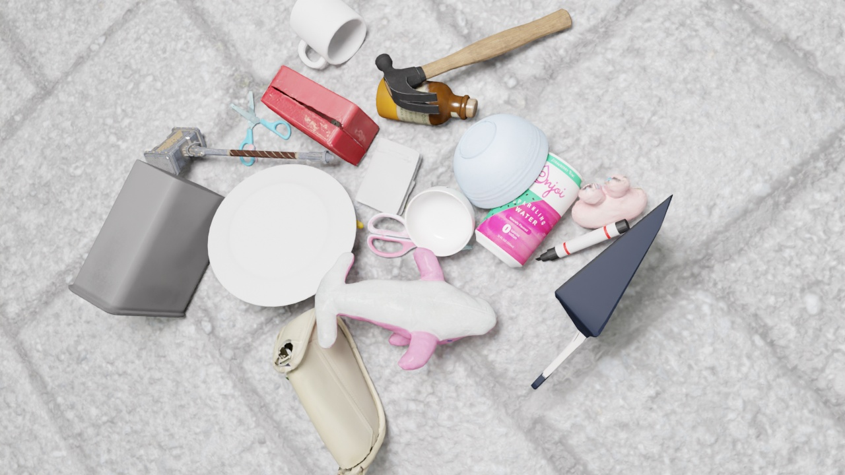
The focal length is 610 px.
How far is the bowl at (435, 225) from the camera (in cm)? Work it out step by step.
Edges: (404, 221), (474, 221)
Actual span parallel to the image plane ~ 10.7 cm
Apparent span = 474 - 404 = 70 px
Depth = focal length * actual span / apparent span = 610 * 10.7 / 70 = 93.2 cm
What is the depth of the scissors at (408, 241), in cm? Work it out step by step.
Edges: (367, 245), (472, 245)
Actual span parallel to the image plane ~ 16.7 cm
Apparent span = 472 - 367 = 105 px
Depth = focal length * actual span / apparent span = 610 * 16.7 / 105 = 97.0 cm
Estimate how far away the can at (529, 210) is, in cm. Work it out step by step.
Edges: (567, 162), (493, 254)
Actual span parallel to the image plane ~ 17.5 cm
Apparent span = sqrt((567 - 493)**2 + (254 - 162)**2) = 118 px
Depth = focal length * actual span / apparent span = 610 * 17.5 / 118 = 90.5 cm
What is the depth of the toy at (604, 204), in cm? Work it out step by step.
Edges: (571, 213), (646, 194)
Actual span parallel to the image plane ~ 11.1 cm
Apparent span = sqrt((646 - 571)**2 + (213 - 194)**2) = 77 px
Depth = focal length * actual span / apparent span = 610 * 11.1 / 77 = 87.9 cm
